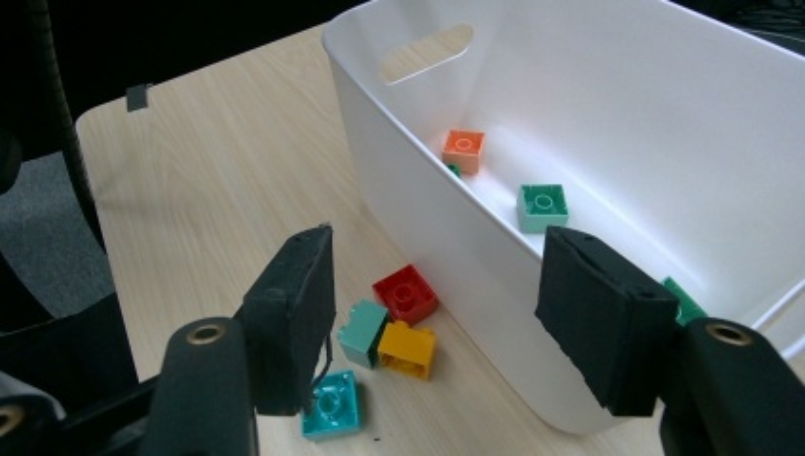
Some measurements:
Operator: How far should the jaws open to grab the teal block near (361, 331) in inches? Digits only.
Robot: 1.0
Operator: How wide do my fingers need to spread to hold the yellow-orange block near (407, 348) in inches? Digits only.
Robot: 1.2
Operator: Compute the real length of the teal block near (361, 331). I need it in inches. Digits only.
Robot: 1.5
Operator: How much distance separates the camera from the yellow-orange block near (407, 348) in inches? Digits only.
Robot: 9.6
